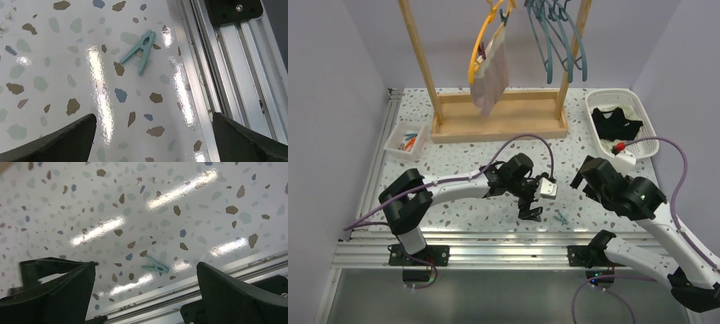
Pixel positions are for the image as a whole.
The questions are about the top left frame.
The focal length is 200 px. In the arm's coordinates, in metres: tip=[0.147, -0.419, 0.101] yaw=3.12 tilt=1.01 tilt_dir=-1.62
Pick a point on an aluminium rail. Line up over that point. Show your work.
Aluminium rail: pixel (239, 72)
Going straight down, the gripper lands at: (154, 117)
Gap right in the picture ~ 0.108 m
Gap up in the picture ~ 0.057 m
Picture right, in the arm's axes = (cos(yaw), sin(yaw)) = (cos(3.12), sin(3.12)) = (-1.000, 0.022)
Picture up, in the arm's axes = (-sin(yaw), cos(yaw)) = (-0.022, -1.000)
Move = gap right * picture right + gap up * picture up = 0.108 * (-1.000, 0.022) + 0.057 * (-0.022, -1.000) = (-0.109, -0.055) m
Target = tip + move = (0.147, -0.419) + (-0.109, -0.055) = (0.038, -0.474) m
Length of the move = sqrt((-0.109)**2 + (-0.055)**2) = 0.122 m
Already lined up (within 0.02 m)? 0.122 >= 0.02, so no
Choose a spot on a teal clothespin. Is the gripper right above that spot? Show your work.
Teal clothespin: pixel (144, 56)
Going straight down, the gripper lands at: (154, 117)
Gap right in the picture ~ -0.013 m
Gap up in the picture ~ 0.072 m
Picture right, in the arm's axes = (cos(yaw), sin(yaw)) = (cos(3.12), sin(3.12)) = (-1.000, 0.022)
Picture up, in the arm's axes = (-sin(yaw), cos(yaw)) = (-0.022, -1.000)
Move = gap right * picture right + gap up * picture up = -0.013 * (-1.000, 0.022) + 0.072 * (-0.022, -1.000) = (0.011, -0.072) m
Target = tip + move = (0.147, -0.419) + (0.011, -0.072) = (0.158, -0.491) m
Length of the move = sqrt(0.011**2 + (-0.072)**2) = 0.073 m
Lined up (within 0.02 m)? 0.073 >= 0.02, so no
